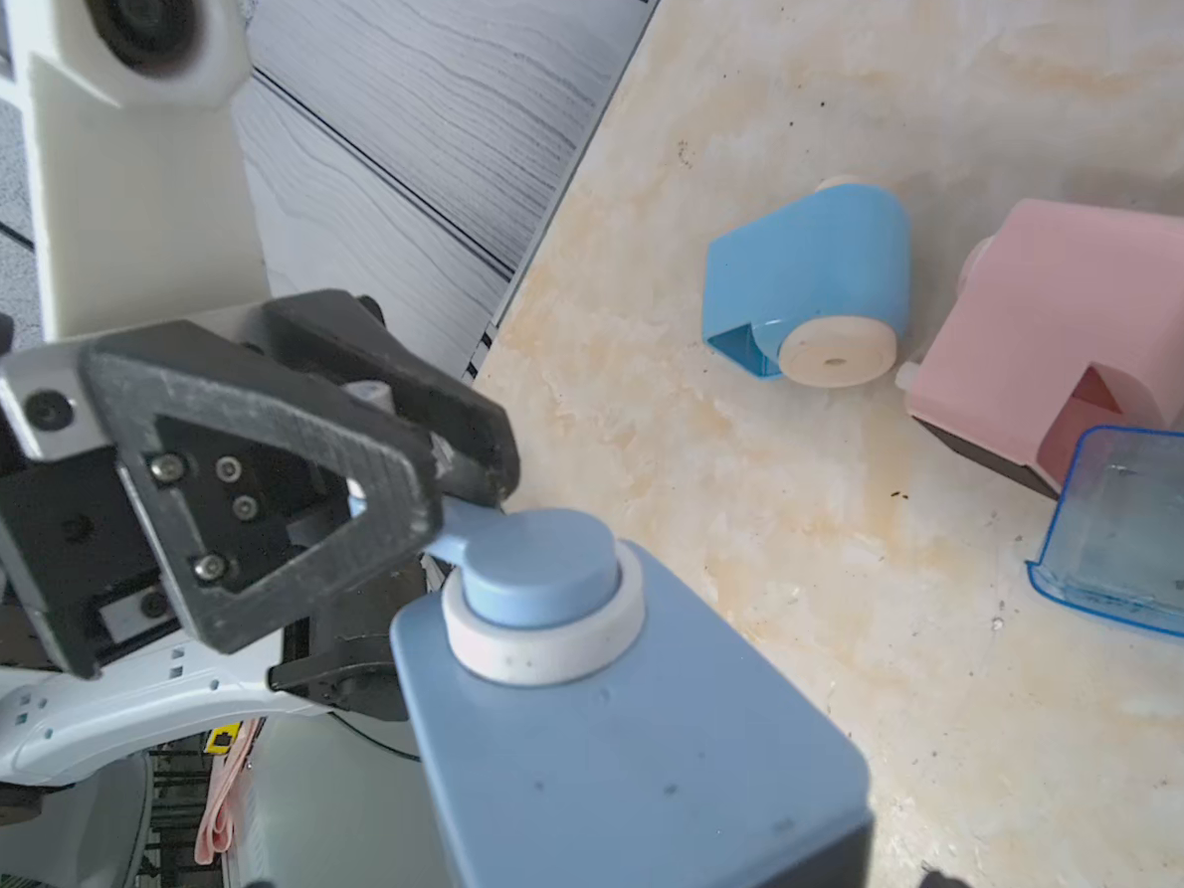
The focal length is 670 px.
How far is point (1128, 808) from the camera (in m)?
0.212
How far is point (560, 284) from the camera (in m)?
0.503
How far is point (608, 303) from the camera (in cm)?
45.7
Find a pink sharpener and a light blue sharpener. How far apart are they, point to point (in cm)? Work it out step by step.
Pink sharpener: at (1100, 299), depth ≈ 19.7 cm
Light blue sharpener: at (650, 793), depth ≈ 7.9 cm
Difference across the image ≈ 16.7 cm
Depth difference = 19.7 - 7.9 = 11.8 cm
Total distance = sqrt(difference across the image^2 + depth difference^2) = sqrt(16.7^2 + 11.8^2) = 20.4 cm
